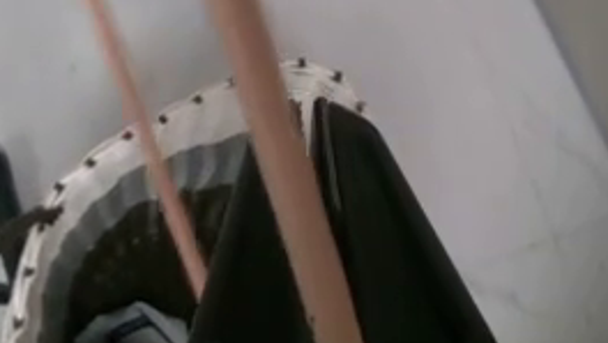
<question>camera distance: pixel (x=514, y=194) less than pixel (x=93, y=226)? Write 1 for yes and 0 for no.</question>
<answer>0</answer>
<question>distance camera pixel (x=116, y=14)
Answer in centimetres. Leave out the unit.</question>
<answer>108.1</answer>
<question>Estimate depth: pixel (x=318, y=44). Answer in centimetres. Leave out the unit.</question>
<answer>114.0</answer>
